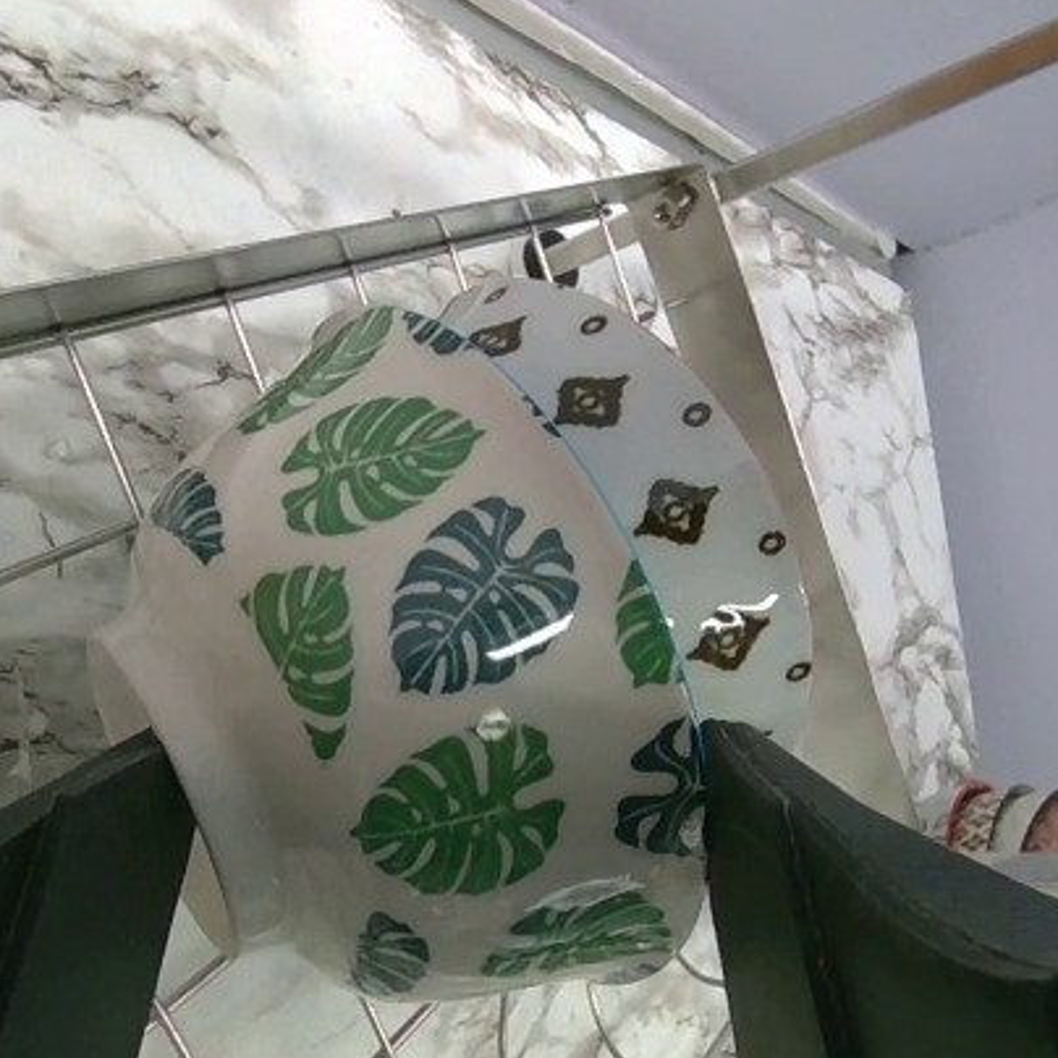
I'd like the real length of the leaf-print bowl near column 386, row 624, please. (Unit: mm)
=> 91
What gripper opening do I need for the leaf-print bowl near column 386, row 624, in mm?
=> 64
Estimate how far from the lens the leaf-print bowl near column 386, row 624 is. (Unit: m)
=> 0.127
